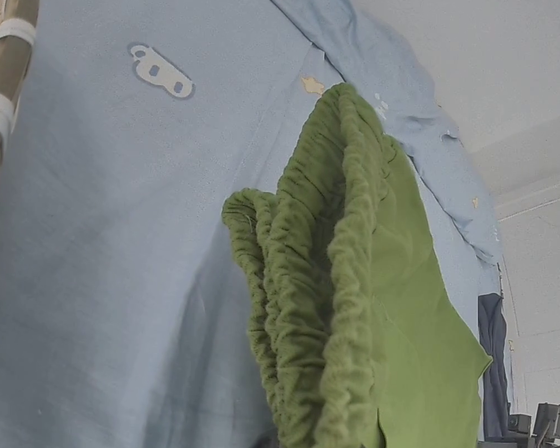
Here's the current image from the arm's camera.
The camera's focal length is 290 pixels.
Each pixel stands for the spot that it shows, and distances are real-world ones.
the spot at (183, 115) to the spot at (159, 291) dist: 0.11 m
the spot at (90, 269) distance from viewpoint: 0.11 m
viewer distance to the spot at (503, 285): 0.92 m
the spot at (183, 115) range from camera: 0.18 m
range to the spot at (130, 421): 0.09 m
